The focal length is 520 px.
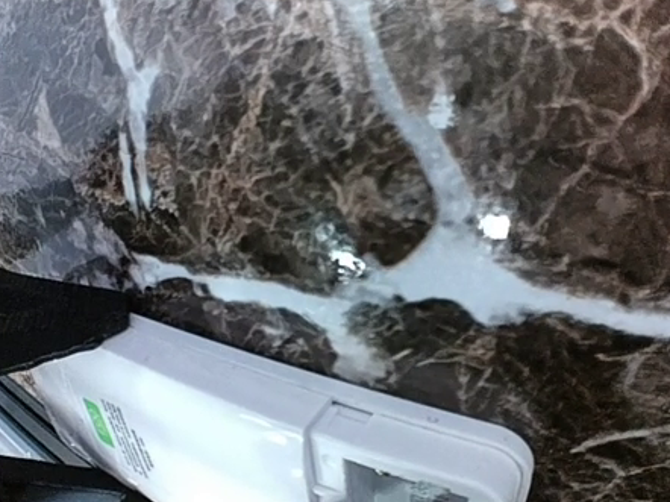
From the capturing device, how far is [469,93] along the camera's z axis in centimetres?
6.1

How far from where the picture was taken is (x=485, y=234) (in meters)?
0.067

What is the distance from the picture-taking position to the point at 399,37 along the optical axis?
6.3 centimetres

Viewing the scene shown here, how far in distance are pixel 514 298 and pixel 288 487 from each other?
0.053 m

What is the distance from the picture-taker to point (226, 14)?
7.5 cm

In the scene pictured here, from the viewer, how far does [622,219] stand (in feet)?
0.186

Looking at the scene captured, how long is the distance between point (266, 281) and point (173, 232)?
24 millimetres

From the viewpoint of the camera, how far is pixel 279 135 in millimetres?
78

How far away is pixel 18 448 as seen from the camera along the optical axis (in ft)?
0.782

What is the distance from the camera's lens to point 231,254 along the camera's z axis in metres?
0.094

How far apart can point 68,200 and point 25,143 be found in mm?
24

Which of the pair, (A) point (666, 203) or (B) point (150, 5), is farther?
(B) point (150, 5)

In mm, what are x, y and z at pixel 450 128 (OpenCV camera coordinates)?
(15, -16, 64)

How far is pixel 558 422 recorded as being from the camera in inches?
2.84

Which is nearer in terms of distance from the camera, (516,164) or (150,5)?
(516,164)

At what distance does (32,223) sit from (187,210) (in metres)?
0.072

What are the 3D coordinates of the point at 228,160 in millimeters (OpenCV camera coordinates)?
(-18, -15, 86)

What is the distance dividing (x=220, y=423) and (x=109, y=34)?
0.077m

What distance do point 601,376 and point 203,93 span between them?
76mm

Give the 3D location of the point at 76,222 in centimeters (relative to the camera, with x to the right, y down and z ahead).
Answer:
(-6.5, -0.8, 12.0)

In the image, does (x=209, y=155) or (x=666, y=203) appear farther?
(x=209, y=155)
